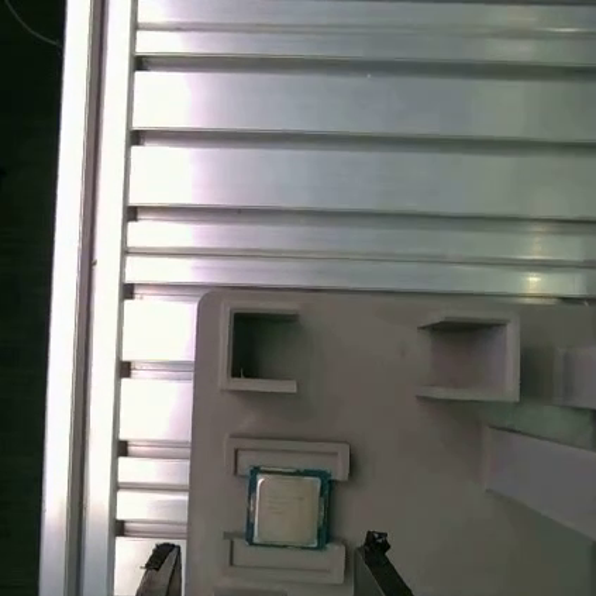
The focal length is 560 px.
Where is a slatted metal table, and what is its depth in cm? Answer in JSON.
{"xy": [406, 182], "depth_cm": 28.5}
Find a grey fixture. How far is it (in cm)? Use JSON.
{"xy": [419, 467], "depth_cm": 27.2}
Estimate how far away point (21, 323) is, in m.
1.148
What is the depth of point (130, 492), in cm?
28.3
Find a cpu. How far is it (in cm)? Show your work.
Location: (286, 509)
Endpoints: (247, 506), (329, 510)
Size in pixels = sqrt((329 - 247)^2 + (510 - 506)^2) = 82 px
Real size: about 3.8 cm
Depth = focal length * real size / size in pixels = 560 * 3.8 / 82 = 26.0 cm
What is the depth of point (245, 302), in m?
0.241
